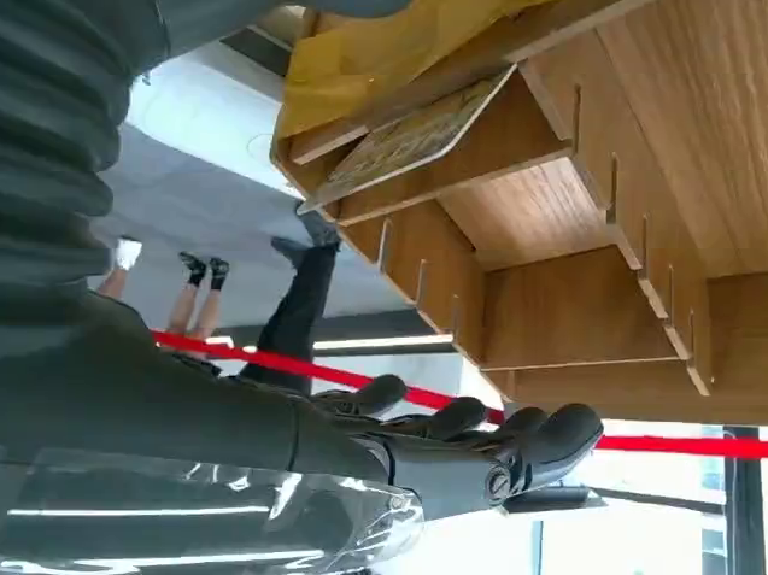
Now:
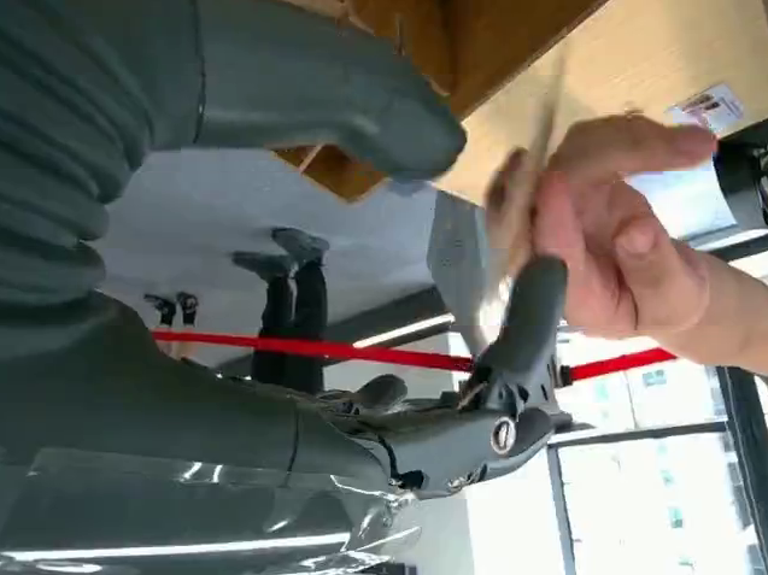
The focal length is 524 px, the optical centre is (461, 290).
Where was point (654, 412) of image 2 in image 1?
[650, 478]
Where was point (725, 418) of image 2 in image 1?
[723, 502]
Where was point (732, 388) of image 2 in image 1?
[737, 479]
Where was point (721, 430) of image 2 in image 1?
[716, 512]
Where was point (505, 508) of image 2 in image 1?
[482, 539]
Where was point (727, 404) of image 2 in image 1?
[728, 491]
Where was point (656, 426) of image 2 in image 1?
[650, 492]
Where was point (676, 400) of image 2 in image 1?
[676, 471]
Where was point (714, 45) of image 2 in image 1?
out of view
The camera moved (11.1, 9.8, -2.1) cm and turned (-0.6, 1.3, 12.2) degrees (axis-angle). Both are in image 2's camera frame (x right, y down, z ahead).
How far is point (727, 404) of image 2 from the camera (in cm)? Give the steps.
In image 1: (728, 491)
Lens distortion: small
With the camera's turn undone = (728, 491) rotated by (0.6, -1.3, -12.2) degrees = (748, 424)
Disparity in x = 748 - 727 = 21 px
Pixels from centre = 748 - 461 = 287 px
Depth = (focal length * move right - pixels from centre * move ahead) / disparity = (524 * 11.1 - 287 * (-2.1)) / 21 = (5816.4 - (-602.7)) / 21 = 6419.1 / 21 = 305.7 cm
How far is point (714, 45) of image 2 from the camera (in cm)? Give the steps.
In image 1: out of view, so can't triangulate
Depth by eye ≈ 41.0 cm
